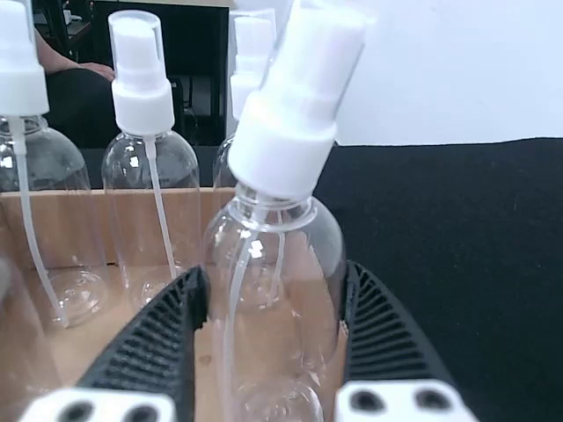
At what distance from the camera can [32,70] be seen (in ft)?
0.517

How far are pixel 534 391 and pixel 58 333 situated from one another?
235 millimetres

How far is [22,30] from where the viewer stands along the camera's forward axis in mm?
151

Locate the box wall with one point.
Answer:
[198, 221]

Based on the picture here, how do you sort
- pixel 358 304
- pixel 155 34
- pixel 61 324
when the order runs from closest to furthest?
pixel 358 304
pixel 155 34
pixel 61 324

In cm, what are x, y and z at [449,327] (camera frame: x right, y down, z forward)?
(9.3, 6.5, 21.6)

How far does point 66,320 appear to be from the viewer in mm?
207

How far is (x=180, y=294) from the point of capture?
0.376 ft

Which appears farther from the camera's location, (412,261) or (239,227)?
(412,261)

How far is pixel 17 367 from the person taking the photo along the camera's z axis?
17.9 cm

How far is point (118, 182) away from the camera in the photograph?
178 mm

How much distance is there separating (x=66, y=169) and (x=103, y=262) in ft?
0.217

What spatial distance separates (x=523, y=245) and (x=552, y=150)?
0.158 m

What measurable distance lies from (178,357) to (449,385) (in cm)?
5.9

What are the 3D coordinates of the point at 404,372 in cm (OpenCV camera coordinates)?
(2.7, 3.5, 8.5)

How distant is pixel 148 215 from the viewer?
187 mm

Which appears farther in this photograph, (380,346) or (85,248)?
(85,248)

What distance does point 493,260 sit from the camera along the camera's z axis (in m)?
0.257

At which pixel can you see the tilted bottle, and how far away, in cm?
[281, 238], 10.7 cm
